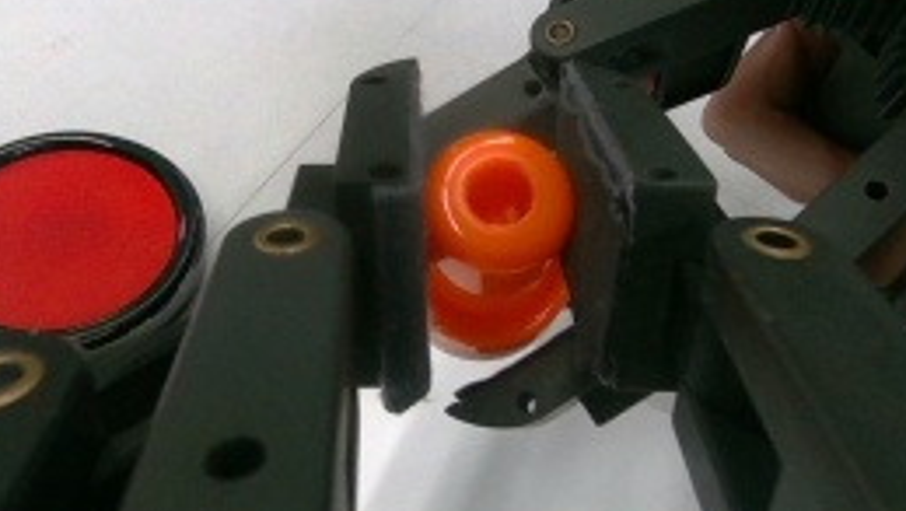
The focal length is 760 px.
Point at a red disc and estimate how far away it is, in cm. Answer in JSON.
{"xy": [57, 239], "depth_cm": 19.0}
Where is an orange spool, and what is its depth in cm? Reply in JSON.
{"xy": [501, 204], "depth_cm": 10.4}
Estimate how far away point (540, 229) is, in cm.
9.9
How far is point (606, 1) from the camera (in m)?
0.13
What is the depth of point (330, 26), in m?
0.28
